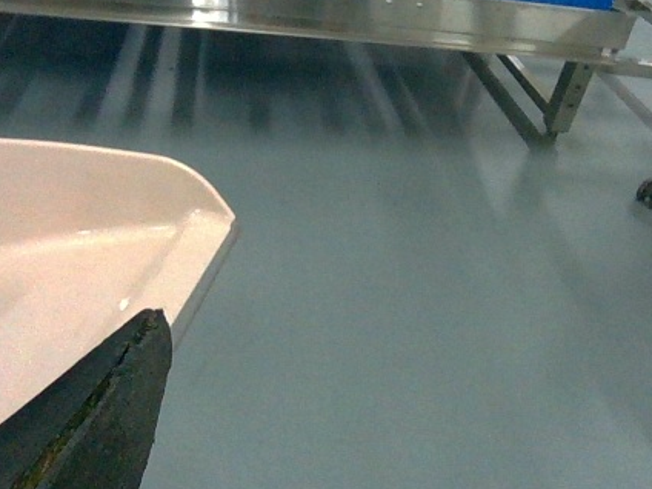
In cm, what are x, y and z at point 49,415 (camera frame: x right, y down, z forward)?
(-3.3, 2.1, 7.7)

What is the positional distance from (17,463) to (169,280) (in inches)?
6.57

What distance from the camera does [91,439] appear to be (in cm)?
7.5

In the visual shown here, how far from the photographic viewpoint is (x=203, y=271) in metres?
0.242

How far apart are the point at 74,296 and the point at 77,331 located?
19 millimetres

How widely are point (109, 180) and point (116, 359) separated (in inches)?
7.74

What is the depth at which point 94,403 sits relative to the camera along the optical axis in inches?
3.12

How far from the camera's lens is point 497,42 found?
118.8 cm

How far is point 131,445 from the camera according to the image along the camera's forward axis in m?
0.084

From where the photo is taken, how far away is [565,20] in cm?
118.8

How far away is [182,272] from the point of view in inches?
9.38

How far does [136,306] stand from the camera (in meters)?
0.243

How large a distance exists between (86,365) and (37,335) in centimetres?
15.6

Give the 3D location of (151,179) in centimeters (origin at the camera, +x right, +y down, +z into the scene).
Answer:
(-7.6, -2.9, 26.9)

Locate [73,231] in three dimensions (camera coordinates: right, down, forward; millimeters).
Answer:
(-109, -6, 268)

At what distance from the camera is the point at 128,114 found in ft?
4.551
